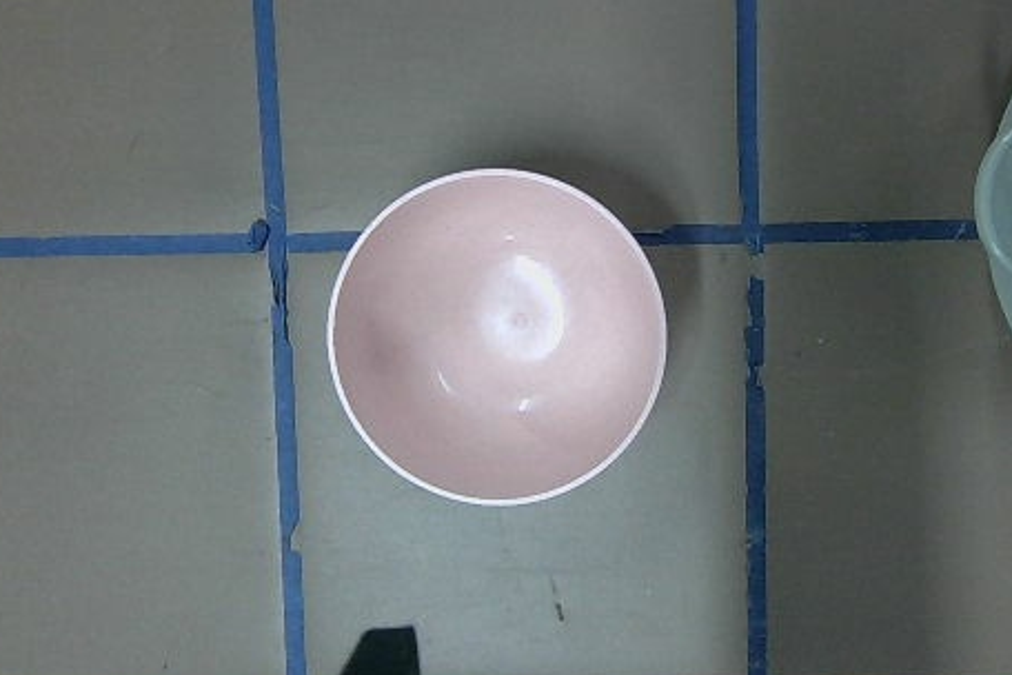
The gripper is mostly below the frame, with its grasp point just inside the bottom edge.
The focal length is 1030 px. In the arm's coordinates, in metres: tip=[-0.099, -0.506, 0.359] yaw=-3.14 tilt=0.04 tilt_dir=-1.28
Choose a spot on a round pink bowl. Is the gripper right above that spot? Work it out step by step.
Round pink bowl: pixel (496, 331)
Where the gripper would land: (680, 343)
Error right in the image: about -0.093 m
Error up in the image: about 0.008 m
Image right, in the arm's axes = (cos(yaw), sin(yaw)) = (cos(-3.14), sin(-3.14)) = (-1.000, -0.002)
Image up, in the arm's axes = (-sin(yaw), cos(yaw)) = (0.002, -1.000)
Move = error right * image right + error up * image up = -0.093 * (-1.000, -0.002) + 0.008 * (0.002, -1.000) = (0.093, -0.008) m
Goal = tip + move = (-0.099, -0.506) + (0.093, -0.008) = (-0.006, -0.514) m
Length of the move = sqrt(0.093^2 + (-0.008)^2) = 0.093 m
Lined up (within 0.02 m)? 0.093 >= 0.02, so no
